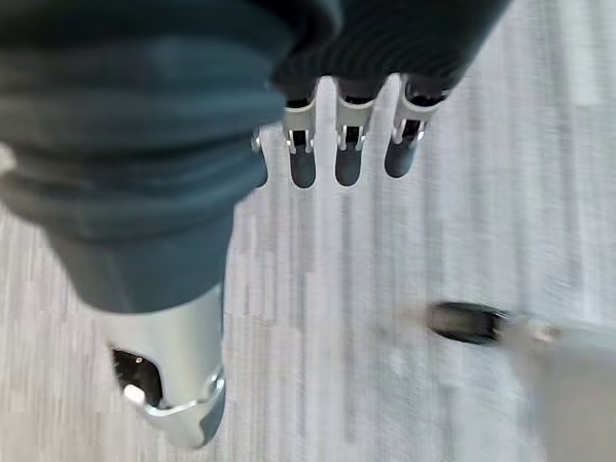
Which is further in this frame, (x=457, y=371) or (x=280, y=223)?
(x=280, y=223)

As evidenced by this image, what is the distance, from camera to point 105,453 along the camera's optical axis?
3.592 ft

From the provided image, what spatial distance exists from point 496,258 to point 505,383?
0.663 feet

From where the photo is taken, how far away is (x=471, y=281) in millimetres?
581

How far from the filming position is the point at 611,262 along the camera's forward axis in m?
0.506

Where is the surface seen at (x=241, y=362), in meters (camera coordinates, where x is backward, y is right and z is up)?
(-0.792, -0.168, -0.332)

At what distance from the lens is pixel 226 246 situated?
0.199 feet

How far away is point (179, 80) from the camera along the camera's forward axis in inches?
1.59

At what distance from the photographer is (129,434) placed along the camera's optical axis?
102.3cm

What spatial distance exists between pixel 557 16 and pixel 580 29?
0.041 m

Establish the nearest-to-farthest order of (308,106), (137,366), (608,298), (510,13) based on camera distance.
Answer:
(137,366) < (308,106) < (608,298) < (510,13)

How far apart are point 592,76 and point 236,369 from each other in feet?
2.938

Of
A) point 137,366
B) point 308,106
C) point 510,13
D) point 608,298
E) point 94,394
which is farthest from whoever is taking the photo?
point 94,394

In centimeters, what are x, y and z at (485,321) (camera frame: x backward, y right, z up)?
(-55.7, 29.3, -15.1)

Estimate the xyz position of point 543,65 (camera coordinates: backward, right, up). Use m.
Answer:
(-0.578, 0.384, 0.270)

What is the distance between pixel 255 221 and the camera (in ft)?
2.650

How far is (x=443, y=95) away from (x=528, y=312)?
0.553 meters

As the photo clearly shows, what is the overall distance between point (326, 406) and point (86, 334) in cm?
105.0

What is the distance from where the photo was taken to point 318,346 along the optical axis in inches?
27.31

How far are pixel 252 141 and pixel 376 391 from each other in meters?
0.673

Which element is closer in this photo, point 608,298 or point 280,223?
point 608,298

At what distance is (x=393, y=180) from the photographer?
65.5cm

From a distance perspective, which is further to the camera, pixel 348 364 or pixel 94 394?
pixel 94 394
